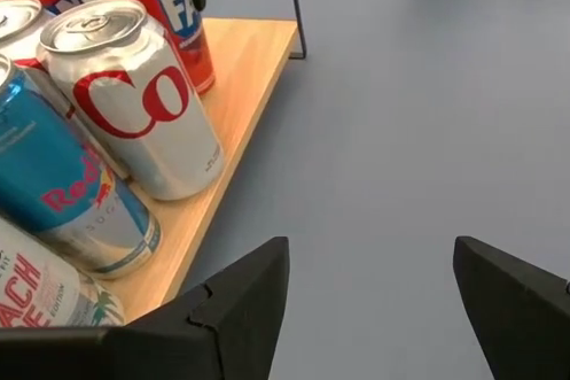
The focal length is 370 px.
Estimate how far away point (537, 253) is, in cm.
27.1
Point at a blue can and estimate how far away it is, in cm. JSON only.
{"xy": [46, 167], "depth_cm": 16.6}
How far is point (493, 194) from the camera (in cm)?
30.5
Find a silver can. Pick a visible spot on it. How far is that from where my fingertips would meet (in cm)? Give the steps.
Where the fingertips would meet: pixel (371, 253), depth ≈ 11.0 cm
Silver can: pixel (139, 99), depth ≈ 20.1 cm
Ahead = object depth - fingertip depth = 20.1 - 11.0 = 9.1 cm
Right of the fingertips ≈ -11.8 cm
Down from the fingertips ≈ -6.7 cm
Distance = sqrt(ahead^2 + right^2 + down^2) = sqrt(9.1^2 + (-11.8)^2 + (-6.7)^2) = 16.3 cm
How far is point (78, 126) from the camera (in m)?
0.214
